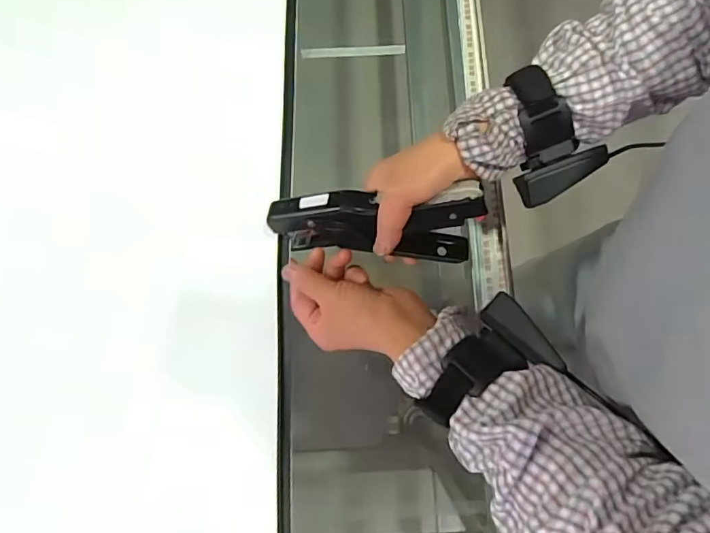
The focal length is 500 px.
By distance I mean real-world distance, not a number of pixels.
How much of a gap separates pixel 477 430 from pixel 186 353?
0.238 meters

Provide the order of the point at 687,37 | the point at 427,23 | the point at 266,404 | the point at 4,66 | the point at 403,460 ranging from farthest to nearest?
the point at 4,66
the point at 427,23
the point at 403,460
the point at 266,404
the point at 687,37

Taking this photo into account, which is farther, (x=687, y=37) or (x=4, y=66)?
(x=4, y=66)

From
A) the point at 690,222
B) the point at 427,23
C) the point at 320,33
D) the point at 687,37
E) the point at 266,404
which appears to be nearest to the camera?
the point at 690,222

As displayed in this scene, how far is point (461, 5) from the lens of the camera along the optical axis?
1.674 ft

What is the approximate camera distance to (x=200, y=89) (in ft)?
4.424

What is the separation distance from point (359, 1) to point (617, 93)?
1.365m

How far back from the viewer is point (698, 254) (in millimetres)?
230

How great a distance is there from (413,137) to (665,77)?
1.045m

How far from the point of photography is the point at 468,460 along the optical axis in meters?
0.327

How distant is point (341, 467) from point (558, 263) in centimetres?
51.5

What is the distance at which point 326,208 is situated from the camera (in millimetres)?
400

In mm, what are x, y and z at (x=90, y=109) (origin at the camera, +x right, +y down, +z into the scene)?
(-698, -423, 1358)

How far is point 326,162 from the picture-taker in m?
1.387

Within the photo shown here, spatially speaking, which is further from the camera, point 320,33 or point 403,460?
point 320,33

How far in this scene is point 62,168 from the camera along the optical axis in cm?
140.0

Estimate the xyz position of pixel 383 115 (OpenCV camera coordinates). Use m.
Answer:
(0.080, -0.408, 1.316)

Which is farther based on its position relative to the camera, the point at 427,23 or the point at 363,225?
the point at 427,23

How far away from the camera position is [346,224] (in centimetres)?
40.4

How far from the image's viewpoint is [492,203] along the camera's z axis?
18.58 inches

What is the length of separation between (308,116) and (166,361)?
3.237 feet

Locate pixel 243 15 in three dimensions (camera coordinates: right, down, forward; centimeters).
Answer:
(-34.3, -77.8, 152.3)

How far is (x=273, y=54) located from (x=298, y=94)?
35.6 cm
